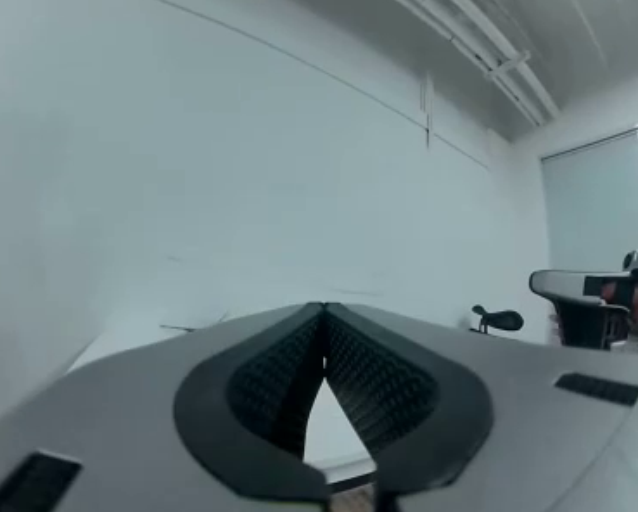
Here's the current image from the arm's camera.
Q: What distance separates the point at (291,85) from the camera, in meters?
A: ~1.040 m
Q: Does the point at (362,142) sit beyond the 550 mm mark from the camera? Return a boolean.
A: true
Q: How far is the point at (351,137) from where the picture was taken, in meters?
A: ~1.209 m
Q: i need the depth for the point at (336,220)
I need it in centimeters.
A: ~117.5 cm
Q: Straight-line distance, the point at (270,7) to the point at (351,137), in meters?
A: ~0.853 m
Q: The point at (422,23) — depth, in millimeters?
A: ~1559 mm
